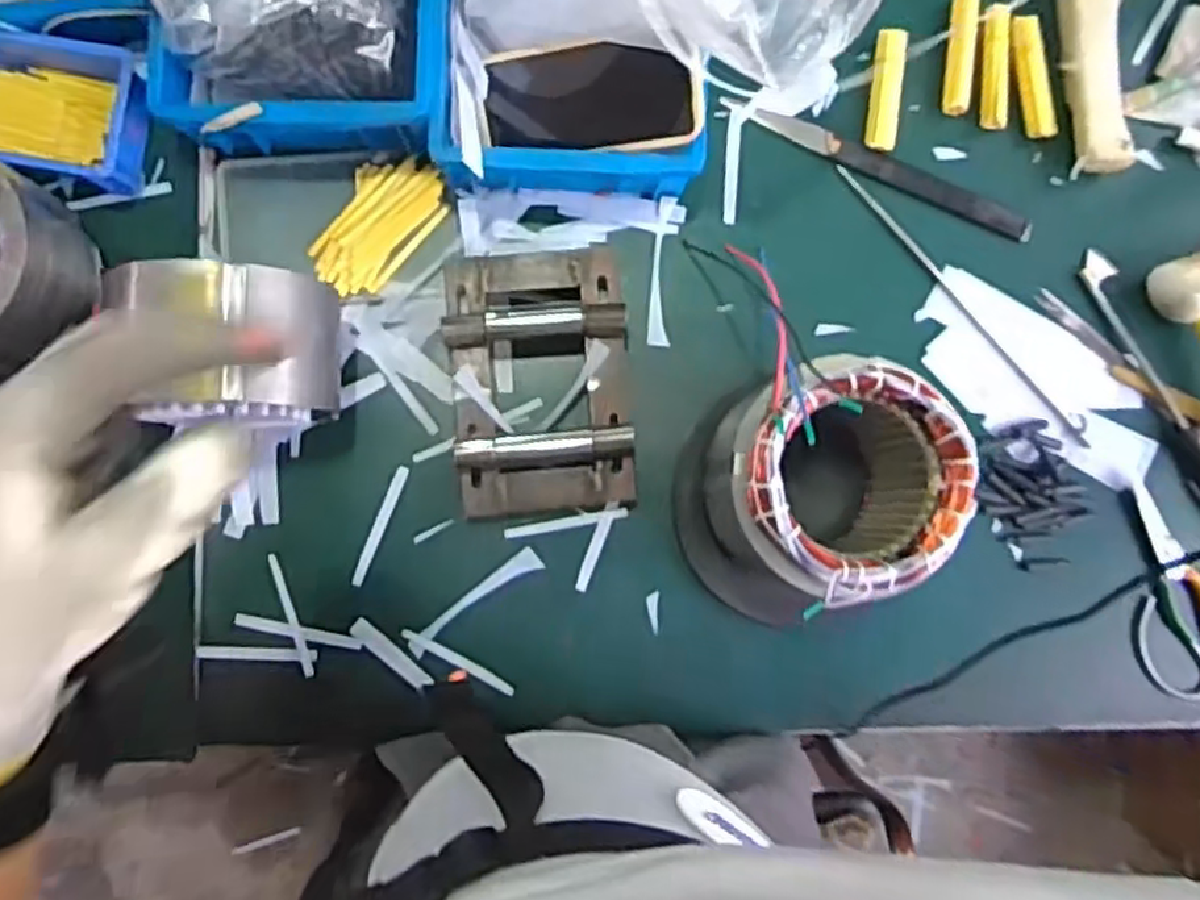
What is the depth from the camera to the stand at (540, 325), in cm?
69.8
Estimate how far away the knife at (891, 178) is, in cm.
74.1
